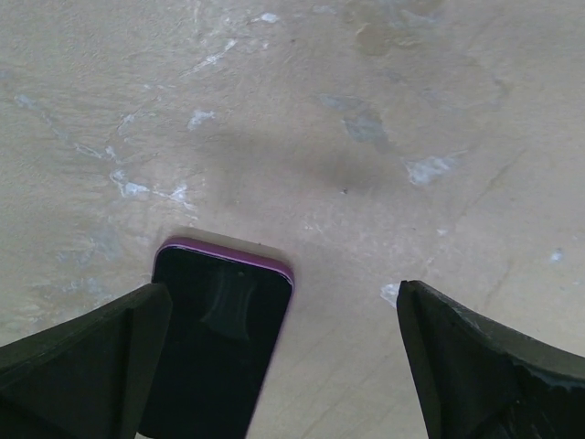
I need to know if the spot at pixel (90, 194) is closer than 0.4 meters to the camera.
yes

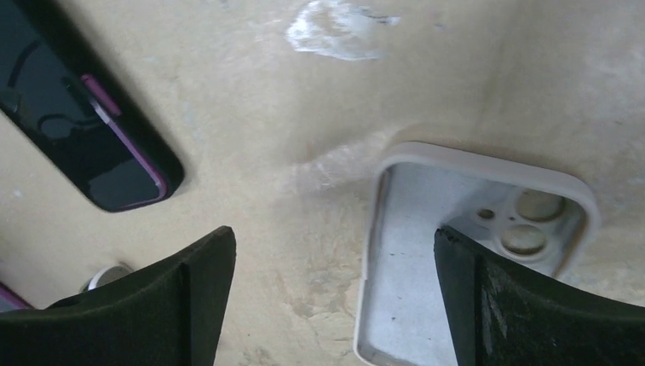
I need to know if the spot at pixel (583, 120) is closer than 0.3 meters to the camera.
yes

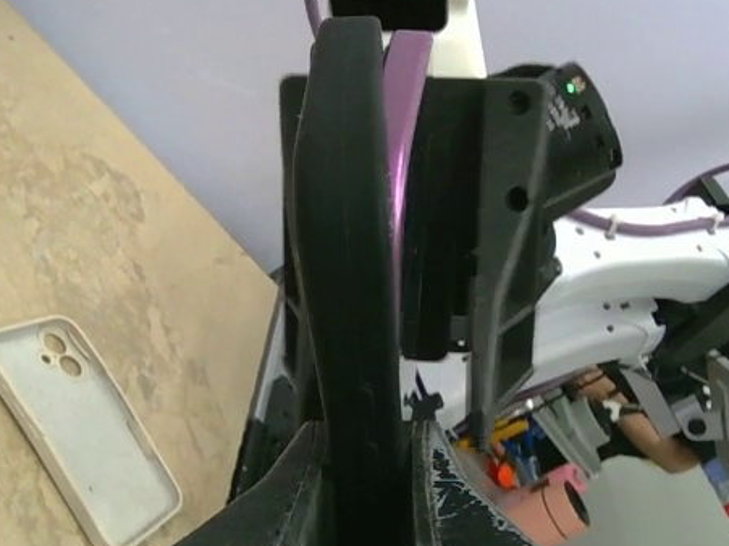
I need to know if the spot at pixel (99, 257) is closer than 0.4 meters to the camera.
no

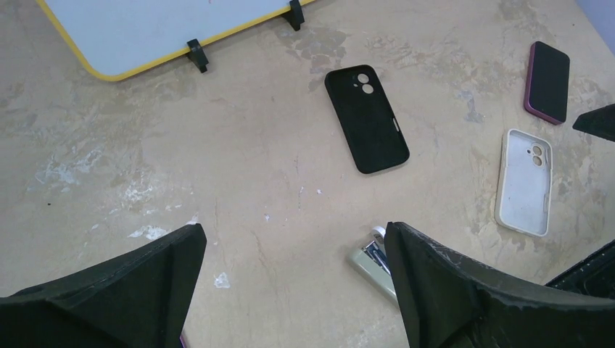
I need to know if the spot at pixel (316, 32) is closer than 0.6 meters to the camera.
yes

